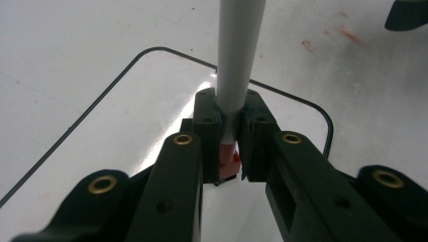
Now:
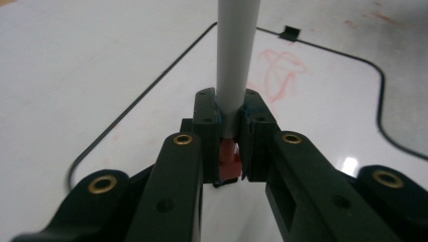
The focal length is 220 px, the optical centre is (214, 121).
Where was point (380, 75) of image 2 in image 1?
[328, 123]
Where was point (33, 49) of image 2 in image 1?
out of view
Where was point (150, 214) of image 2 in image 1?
on the gripper
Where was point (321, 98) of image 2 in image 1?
hidden
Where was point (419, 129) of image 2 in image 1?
hidden
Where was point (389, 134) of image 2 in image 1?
hidden
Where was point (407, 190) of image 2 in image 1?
on the gripper
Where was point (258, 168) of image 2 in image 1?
on the gripper
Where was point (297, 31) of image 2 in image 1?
hidden
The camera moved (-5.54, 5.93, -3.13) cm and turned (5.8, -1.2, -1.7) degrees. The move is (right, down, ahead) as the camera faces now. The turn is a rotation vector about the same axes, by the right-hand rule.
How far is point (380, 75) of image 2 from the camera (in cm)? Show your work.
Same point in image 1: (328, 123)
Lens distortion: small
With the camera's turn undone = (328, 123) rotated by (-5.8, 1.2, 1.7) degrees = (334, 149)
Shift in y = 149 − 75 = 74 px
Pixels from centre = 149 − 121 = 28 px
Depth = (focal length × move down − pixels from centre × move ahead) / shift = (220 × 5.93 − 28 × (-3.13)) / 74 = (1304.6 − (-87.64)) / 74 = 1392.24 / 74 = 18.8 cm
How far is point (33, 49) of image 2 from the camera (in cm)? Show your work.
Same point in image 1: out of view, so can't triangulate
Depth by eye ≈ 20.0 cm
